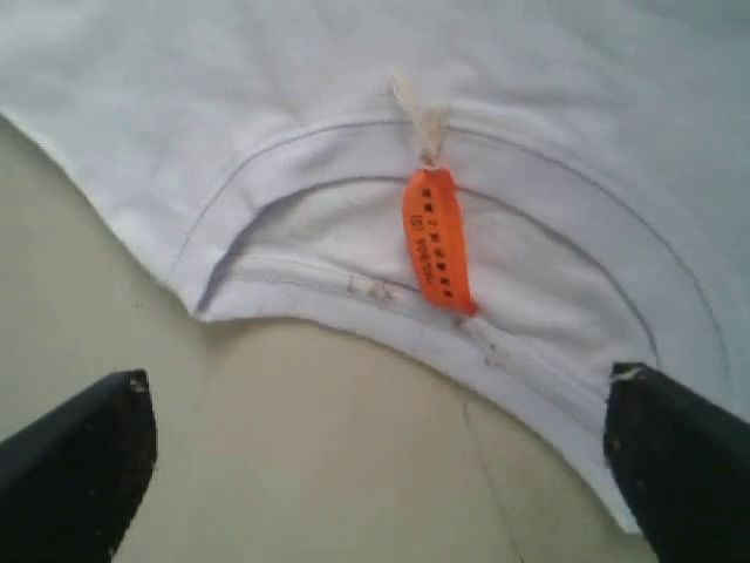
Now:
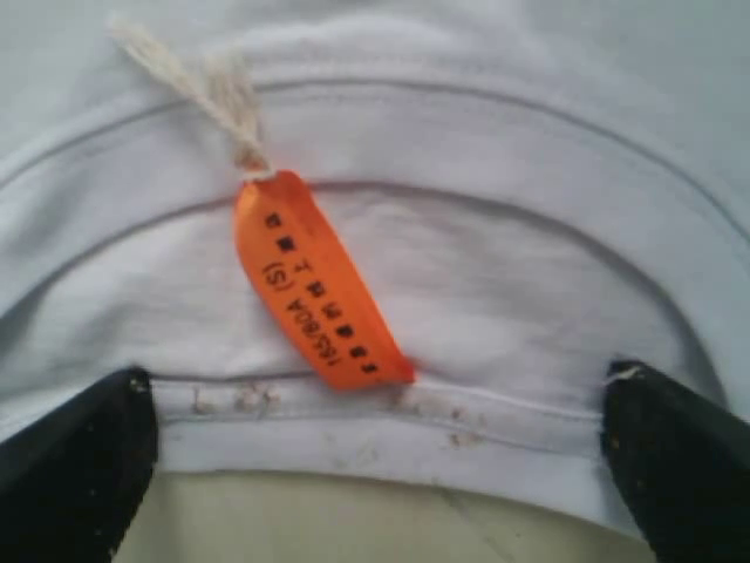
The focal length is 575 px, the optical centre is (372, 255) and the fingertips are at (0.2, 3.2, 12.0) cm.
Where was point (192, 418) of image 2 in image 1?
[345, 293]
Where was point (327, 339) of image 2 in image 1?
[430, 267]
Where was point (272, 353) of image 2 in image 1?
[401, 271]
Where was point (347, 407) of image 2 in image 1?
[431, 318]
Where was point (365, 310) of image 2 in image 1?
[457, 261]
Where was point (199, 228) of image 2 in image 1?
[393, 189]
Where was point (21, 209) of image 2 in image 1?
[312, 150]
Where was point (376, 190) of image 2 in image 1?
[493, 203]
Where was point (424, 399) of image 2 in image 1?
[476, 329]
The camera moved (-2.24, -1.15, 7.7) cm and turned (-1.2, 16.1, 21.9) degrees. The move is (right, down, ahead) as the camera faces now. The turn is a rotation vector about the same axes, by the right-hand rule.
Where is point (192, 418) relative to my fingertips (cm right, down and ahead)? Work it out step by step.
In image 1: (345, 293)
Lens distortion: small
Without the rotation = (345, 293) rotated by (1.2, -16.1, -21.9) degrees = (196, 322)
Parallax in y = 322 - 418 = -96 px
Pixels from centre = 322 - 255 = 67 px
Depth = (focal length * move down - pixels from centre * move ahead) / parallax = (575 * (-1.15) - 67 * 7.7) / (-96) = (-661.25 - 515.9) / (-96) = -1177.15 / (-96) = 12.3 cm
Right of the camera = (x - centre x) * depth / focal length = (192 - 372) * 12.3 / 575 = -3.9 cm
Down from the camera = (y - centre y) * depth / focal length = (418 - 255) * 12.3 / 575 = 3.5 cm
Offset = (right, down, depth) - fingertips = (-3.9, 3.5, 12.3) - (0.2, 3.2, 12.0) = (-4.1, 0.3, 0.3) cm
Would closing now pinch that exact spot? maybe
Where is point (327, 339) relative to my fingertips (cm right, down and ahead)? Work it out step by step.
In image 1: (430, 267)
Lens distortion: small
Without the rotation = (430, 267) rotated by (1.2, -16.1, -21.9) degrees = (269, 263)
Parallax in y = 263 - 339 = -76 px
Pixels from centre = 263 - 255 = 8 px
Depth = (focal length * move down - pixels from centre * move ahead) / parallax = (575 * (-1.15) - 8 * 7.7) / (-76) = (-661.25 - 61.6) / (-76) = -722.85 / (-76) = 9.5 cm
Right of the camera = (x - centre x) * depth / focal length = (327 - 372) * 9.5 / 575 = -0.7 cm
Down from the camera = (y - centre y) * depth / focal length = (339 - 255) * 9.5 / 575 = 1.4 cm
Offset = (right, down, depth) - fingertips = (-0.7, 1.4, 9.5) - (0.2, 3.2, 12.0) = (-0.9, -1.8, -2.5) cm
Would closing now pinch that exact spot? no
